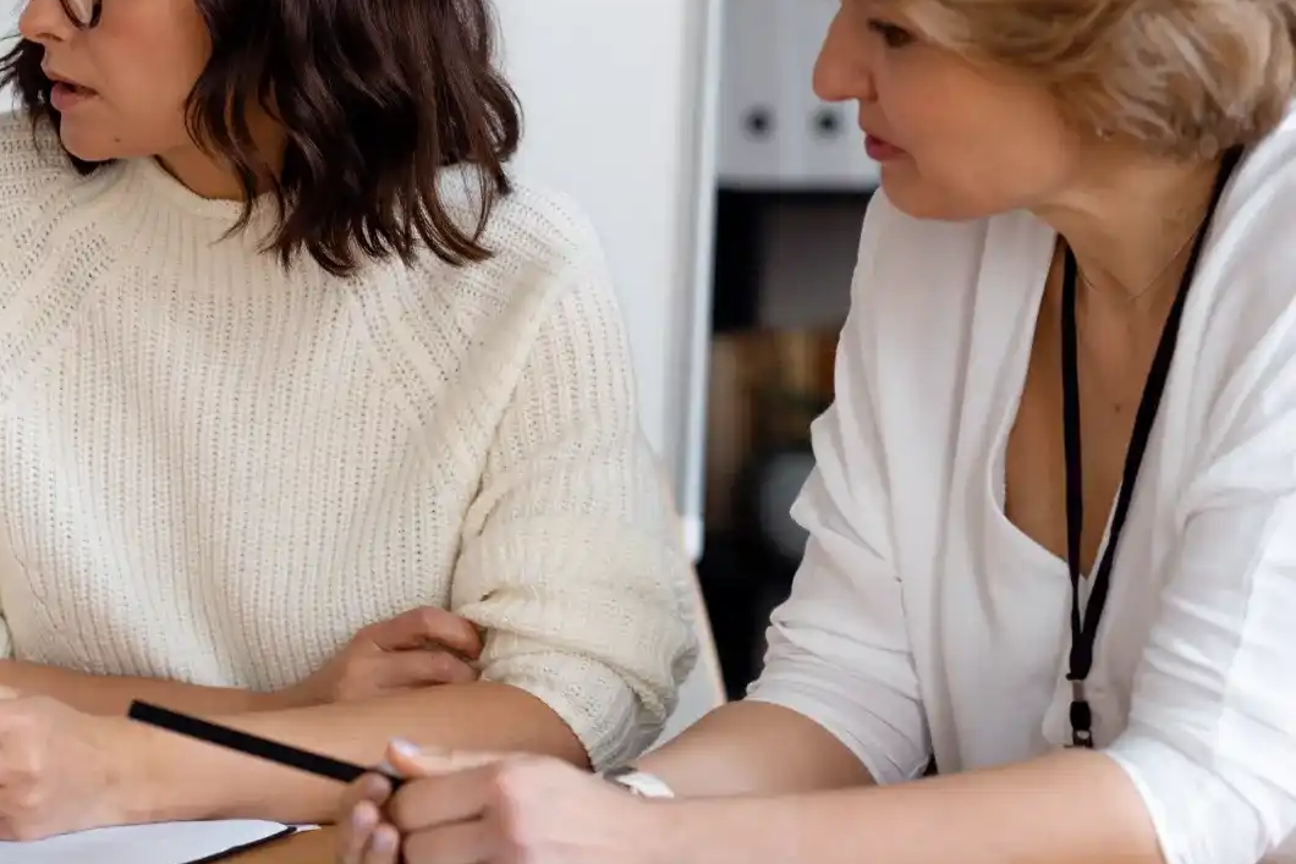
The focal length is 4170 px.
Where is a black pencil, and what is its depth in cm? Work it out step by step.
Pixel: (254, 746)
Edges: (130, 710), (397, 785)
Size in the image = sqrt((397 - 130)**2 + (785 - 710)**2) = 277 px
Physical size ~ 12.3 cm
Depth = focal length * physical size / size in the image = 4170 * 12.3 / 277 = 185.2 cm
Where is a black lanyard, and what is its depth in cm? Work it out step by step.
Pixel: (1135, 450)
Edges: (1074, 741), (1224, 154)
Size in the image = sqrt((1224 - 1074)**2 + (741 - 154)**2) = 606 px
Physical size ~ 28.7 cm
Depth = focal length * physical size / size in the image = 4170 * 28.7 / 606 = 197.5 cm
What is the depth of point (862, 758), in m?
2.03
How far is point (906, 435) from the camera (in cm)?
204.0
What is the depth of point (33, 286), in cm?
230.8
